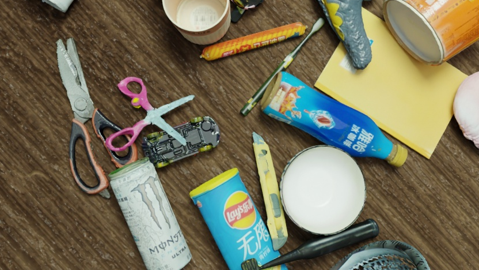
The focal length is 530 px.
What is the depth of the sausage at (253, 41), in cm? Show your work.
Opposite edges: (200, 56), (305, 26)
Actual size parallel to the image plane ≈ 15.9 cm
Size in pixels = √((305 - 200)² + (56 - 26)²) = 109 px
Depth = focal length × actual size / size in pixels = 530 × 15.9 / 109 = 77.3 cm
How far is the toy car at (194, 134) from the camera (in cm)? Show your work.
Opposite edges: (143, 154), (218, 128)
Actual size parallel to the image plane ≈ 10.9 cm
Size in pixels = √((218 - 143)² + (154 - 128)²) = 79 px
Depth = focal length × actual size / size in pixels = 530 × 10.9 / 79 = 73.1 cm
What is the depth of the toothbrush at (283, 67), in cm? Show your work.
Opposite edges: (323, 19), (241, 115)
Actual size parallel to the image plane ≈ 18.4 cm
Size in pixels = √((323 - 241)² + (115 - 19)²) = 126 px
Depth = focal length × actual size / size in pixels = 530 × 18.4 / 126 = 77.4 cm
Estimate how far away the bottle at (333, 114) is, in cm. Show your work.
Opposite edges: (266, 88), (406, 159)
Actual size parallel to the image plane ≈ 22.0 cm
Size in pixels = √((406 - 266)² + (159 - 88)²) = 157 px
Depth = focal length × actual size / size in pixels = 530 × 22.0 / 157 = 74.3 cm
